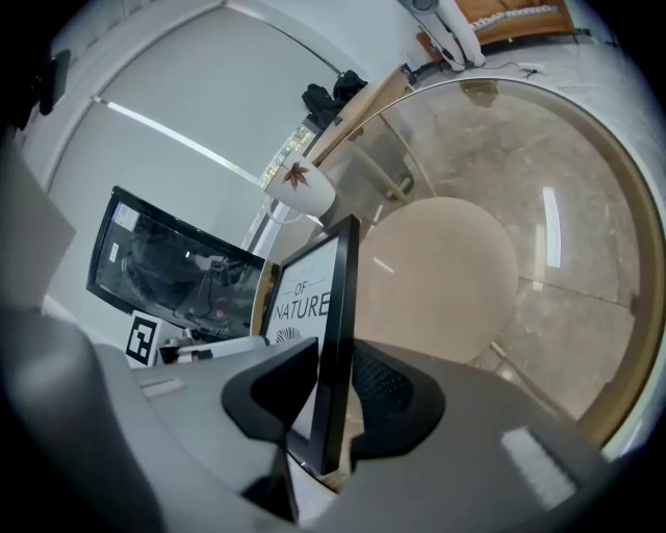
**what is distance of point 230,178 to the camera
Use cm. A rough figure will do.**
93

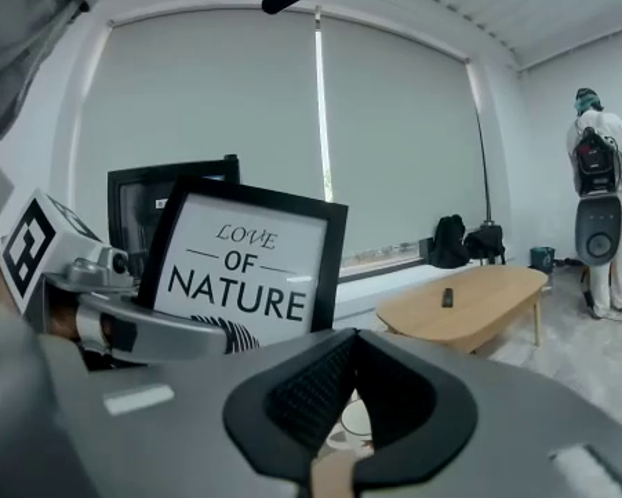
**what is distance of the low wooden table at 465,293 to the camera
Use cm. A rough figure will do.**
80

